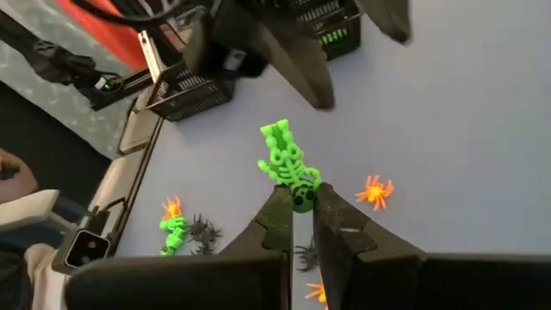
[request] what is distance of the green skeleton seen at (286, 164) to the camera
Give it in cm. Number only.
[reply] 10.7
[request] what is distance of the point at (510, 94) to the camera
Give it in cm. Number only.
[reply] 25.5
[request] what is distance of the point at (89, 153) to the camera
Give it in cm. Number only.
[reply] 207.5
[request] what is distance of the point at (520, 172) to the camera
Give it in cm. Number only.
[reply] 21.4
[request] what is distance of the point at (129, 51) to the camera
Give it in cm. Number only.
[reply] 254.1
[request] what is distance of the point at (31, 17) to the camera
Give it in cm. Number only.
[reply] 190.4
